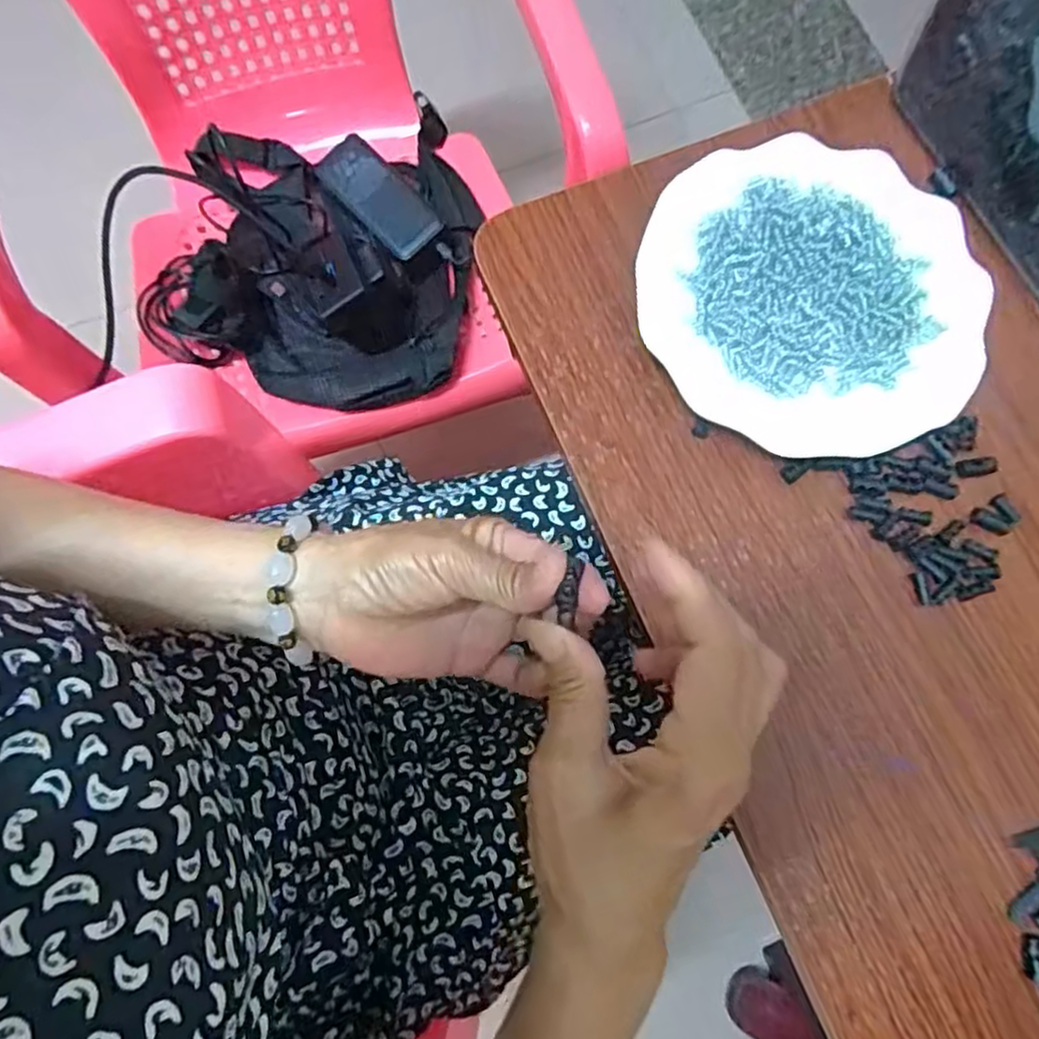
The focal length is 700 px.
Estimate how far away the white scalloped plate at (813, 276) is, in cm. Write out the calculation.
Edges: (636, 295), (994, 295)
Physical size ~ 19.9 cm
Apparent size = 994 - 636 = 358 px
Depth = focal length * physical size / apparent size = 700 * 19.9 / 358 = 38.9 cm
